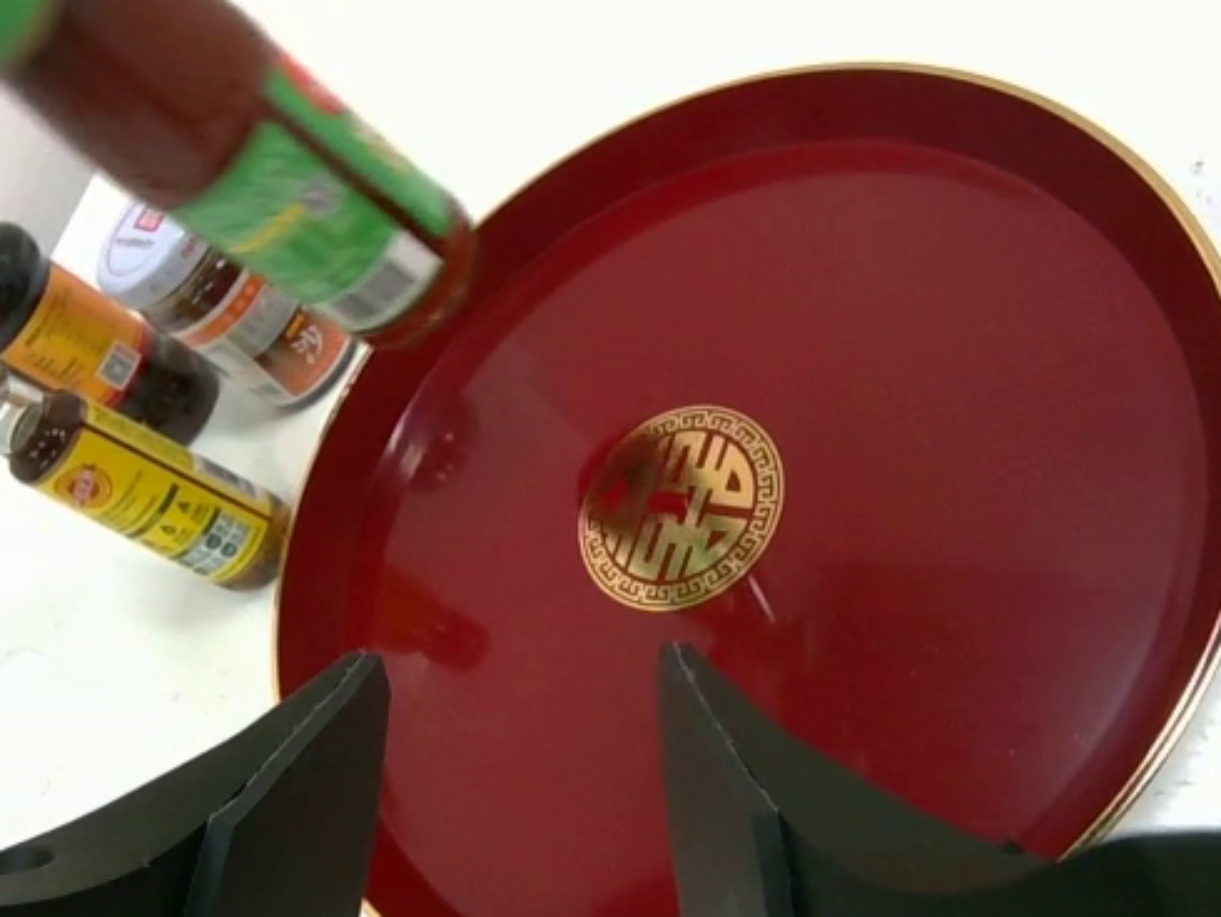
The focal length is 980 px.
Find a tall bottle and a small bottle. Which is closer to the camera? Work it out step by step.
Tall bottle: pixel (130, 58), depth: about 20.6 cm
Small bottle: pixel (80, 452), depth: about 33.8 cm
Comparison: 20.6 < 33.8
Closer: tall bottle
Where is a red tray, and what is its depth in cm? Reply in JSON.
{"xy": [843, 382], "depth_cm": 29.3}
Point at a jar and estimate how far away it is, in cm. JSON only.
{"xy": [267, 345], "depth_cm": 41.0}
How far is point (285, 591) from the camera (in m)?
0.360
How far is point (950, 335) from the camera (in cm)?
28.0
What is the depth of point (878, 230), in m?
0.308
